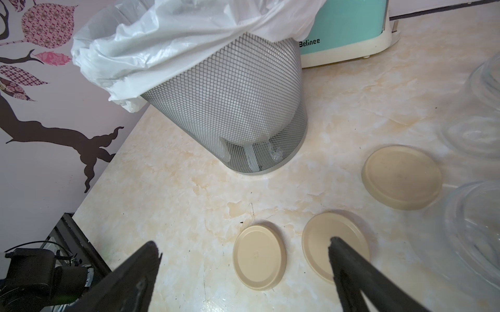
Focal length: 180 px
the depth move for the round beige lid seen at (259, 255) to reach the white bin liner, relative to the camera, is closer
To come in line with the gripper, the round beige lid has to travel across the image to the left.
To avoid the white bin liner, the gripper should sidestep right.
